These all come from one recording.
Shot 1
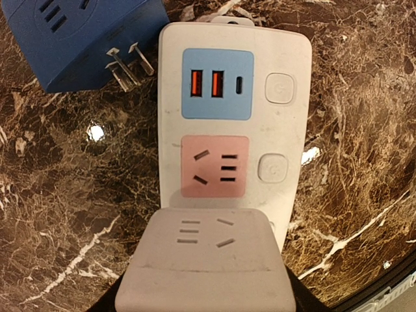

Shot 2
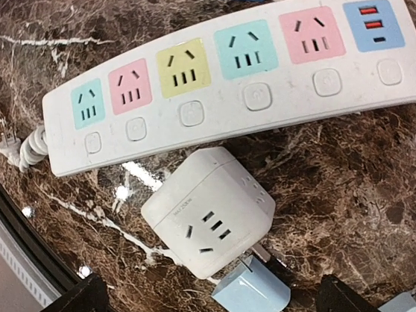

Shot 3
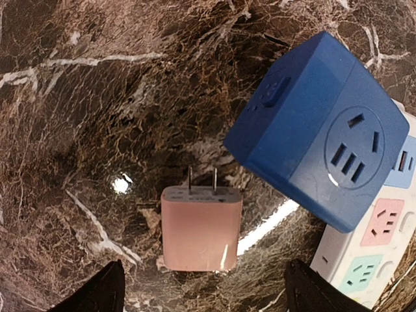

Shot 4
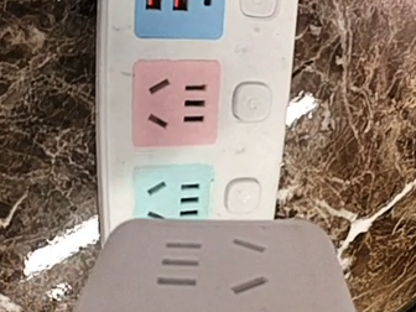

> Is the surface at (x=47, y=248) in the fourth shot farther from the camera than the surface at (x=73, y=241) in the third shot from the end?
no
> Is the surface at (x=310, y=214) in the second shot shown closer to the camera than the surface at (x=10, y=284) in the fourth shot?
yes
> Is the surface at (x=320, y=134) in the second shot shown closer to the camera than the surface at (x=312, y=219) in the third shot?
no
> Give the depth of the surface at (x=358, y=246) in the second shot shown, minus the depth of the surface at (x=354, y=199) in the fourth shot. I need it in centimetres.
-9.1 cm
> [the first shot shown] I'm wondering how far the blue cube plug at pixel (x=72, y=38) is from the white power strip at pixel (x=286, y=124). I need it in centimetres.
10.3 cm
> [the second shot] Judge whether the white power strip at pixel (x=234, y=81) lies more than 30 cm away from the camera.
no
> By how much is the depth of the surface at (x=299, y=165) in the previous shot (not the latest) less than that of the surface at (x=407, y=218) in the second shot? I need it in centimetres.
7.6 cm
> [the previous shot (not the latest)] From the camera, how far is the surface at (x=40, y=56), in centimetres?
11.3 cm
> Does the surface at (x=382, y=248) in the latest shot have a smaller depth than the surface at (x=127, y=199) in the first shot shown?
no
